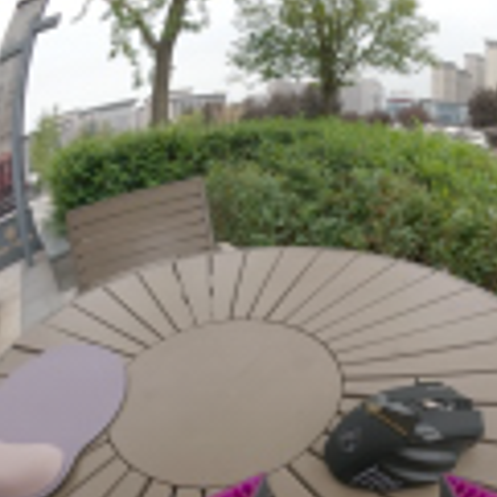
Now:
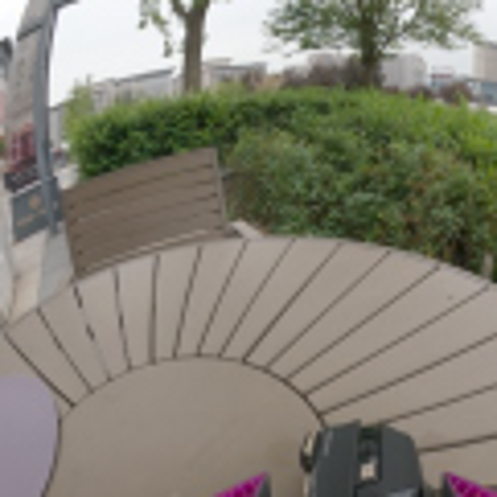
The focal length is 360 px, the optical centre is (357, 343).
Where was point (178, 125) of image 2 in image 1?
[149, 157]
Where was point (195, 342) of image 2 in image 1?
[226, 312]
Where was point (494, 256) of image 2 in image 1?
[450, 267]
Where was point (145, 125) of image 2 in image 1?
[120, 157]
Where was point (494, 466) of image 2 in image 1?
[442, 365]
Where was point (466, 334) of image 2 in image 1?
[418, 300]
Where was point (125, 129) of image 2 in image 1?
[100, 161]
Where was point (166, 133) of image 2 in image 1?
[138, 166]
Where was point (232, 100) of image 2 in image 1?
[200, 133]
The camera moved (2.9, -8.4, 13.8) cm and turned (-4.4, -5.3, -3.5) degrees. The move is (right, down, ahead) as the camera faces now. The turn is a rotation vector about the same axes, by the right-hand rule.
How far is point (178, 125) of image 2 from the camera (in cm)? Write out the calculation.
Match in image 1: (149, 157)
Lens distortion: too large to triangulate
Estimated depth ~ 253.2 cm
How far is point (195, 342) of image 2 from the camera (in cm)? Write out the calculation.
Match in image 1: (226, 312)
Lens distortion: too large to triangulate
Estimated depth ~ 31.8 cm
